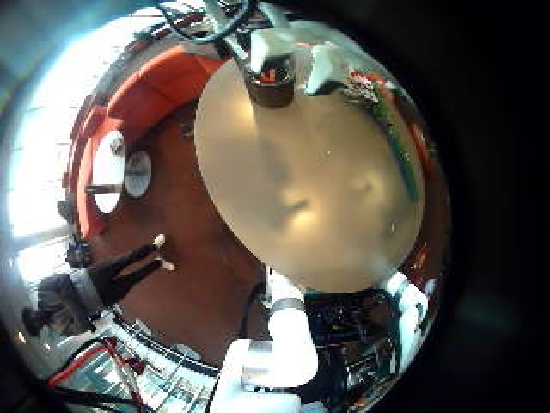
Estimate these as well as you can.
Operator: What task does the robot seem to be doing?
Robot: Possibly handling flowers at a table
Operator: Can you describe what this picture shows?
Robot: A fisheye view shows white robot arms around a large oval table with a dark container and flowers on it, while a person stands on a reddish-brown floor near red seating.
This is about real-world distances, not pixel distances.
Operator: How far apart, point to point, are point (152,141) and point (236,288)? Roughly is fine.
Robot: The distance is about 194 centimeters.
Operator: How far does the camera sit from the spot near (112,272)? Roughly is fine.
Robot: I'd say 81 centimeters.
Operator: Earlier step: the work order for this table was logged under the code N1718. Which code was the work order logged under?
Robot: N1718
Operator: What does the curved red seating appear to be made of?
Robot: It appears to be padded and covered in fabric or leather-like upholstery.
